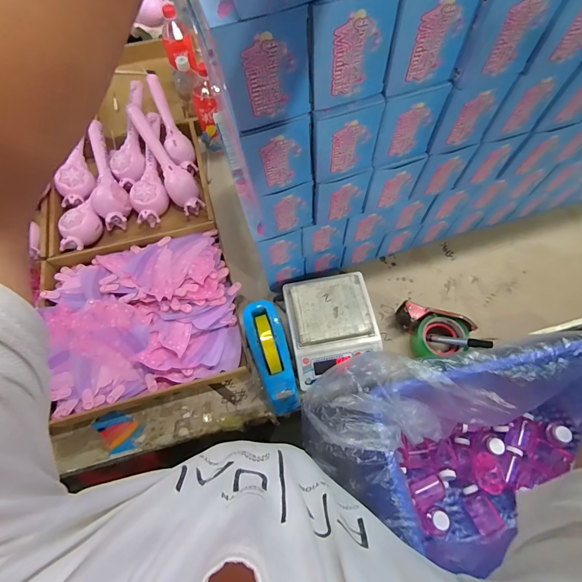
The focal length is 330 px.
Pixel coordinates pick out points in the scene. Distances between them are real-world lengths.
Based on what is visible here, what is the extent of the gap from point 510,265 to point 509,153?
0.321m

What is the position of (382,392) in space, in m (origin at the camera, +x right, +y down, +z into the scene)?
(0.153, 0.171, 0.558)

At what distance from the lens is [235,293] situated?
0.696 meters

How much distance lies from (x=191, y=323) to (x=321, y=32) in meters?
0.512

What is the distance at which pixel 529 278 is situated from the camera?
2.584 ft

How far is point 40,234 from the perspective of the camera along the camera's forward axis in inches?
30.64

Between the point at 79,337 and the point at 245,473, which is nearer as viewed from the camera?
the point at 245,473

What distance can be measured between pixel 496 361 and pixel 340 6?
592 millimetres

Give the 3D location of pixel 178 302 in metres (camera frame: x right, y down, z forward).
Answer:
(-0.224, 0.023, 0.660)

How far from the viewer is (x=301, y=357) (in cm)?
65.3

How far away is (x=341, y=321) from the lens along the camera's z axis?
65.7cm

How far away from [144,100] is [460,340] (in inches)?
39.30

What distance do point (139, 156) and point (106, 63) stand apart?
786 mm

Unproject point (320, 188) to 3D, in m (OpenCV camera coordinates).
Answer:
(0.045, -0.155, 0.502)

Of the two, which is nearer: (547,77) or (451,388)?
(547,77)

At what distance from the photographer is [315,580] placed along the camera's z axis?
19.8 cm

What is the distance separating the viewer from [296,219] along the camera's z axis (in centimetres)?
55.9

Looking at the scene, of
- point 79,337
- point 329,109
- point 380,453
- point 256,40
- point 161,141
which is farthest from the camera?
point 161,141

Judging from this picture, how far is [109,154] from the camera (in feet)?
2.862

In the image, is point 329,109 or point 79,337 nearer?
point 329,109

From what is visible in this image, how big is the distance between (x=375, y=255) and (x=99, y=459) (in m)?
0.714

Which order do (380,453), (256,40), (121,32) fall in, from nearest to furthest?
(121,32), (256,40), (380,453)

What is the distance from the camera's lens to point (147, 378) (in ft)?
2.081
